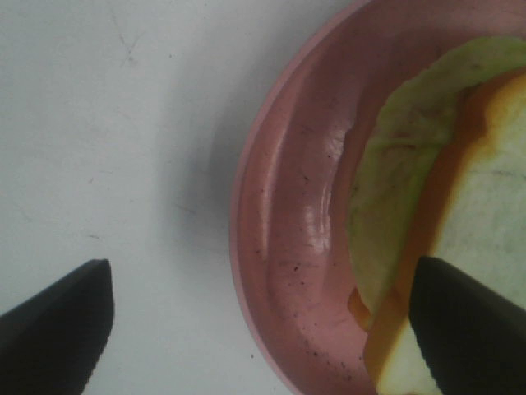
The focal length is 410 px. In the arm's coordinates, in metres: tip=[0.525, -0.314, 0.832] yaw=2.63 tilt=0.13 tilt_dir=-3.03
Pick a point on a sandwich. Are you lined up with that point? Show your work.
Sandwich: at (494, 206)
Spot straight below the gripper: (244, 209)
Offset right in the image ≈ 0.084 m
Offset up in the image ≈ 0.016 m
Image right, in the arm's axes = (cos(yaw), sin(yaw)) = (cos(2.63), sin(2.63)) = (-0.872, 0.490)
Image up, in the arm's axes = (-sin(yaw), cos(yaw)) = (-0.490, -0.872)
Move = offset right × image right + offset up × image up = 0.084 × (-0.872, 0.490) + 0.016 × (-0.490, -0.872) = (-0.081, 0.027) m
Target = tip + move = (0.525, -0.314) + (-0.081, 0.027) = (0.444, -0.287) m
Distance to move = √((-0.081)² + 0.027²) = 0.085 m
Lined up (within 0.02 m)? 0.085 ≥ 0.02, so no
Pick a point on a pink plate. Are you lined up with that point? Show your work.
Pink plate: at (288, 246)
Spot straight below the gripper: (244, 209)
Offset right in the image ≈ 0.021 m
Offset up in the image ≈ -0.019 m
Image right, in the arm's axes = (cos(yaw), sin(yaw)) = (cos(2.63), sin(2.63)) = (-0.872, 0.490)
Image up, in the arm's axes = (-sin(yaw), cos(yaw)) = (-0.490, -0.872)
Move = offset right × image right + offset up × image up = 0.021 × (-0.872, 0.490) + (-0.019) × (-0.490, -0.872) = (-0.009, 0.027) m
Target = tip + move = (0.525, -0.314) + (-0.009, 0.027) = (0.516, -0.287) m
Distance to move = √((-0.009)² + 0.027²) = 0.028 m
Lined up (within 0.02 m)? 0.028 ≥ 0.02, so no
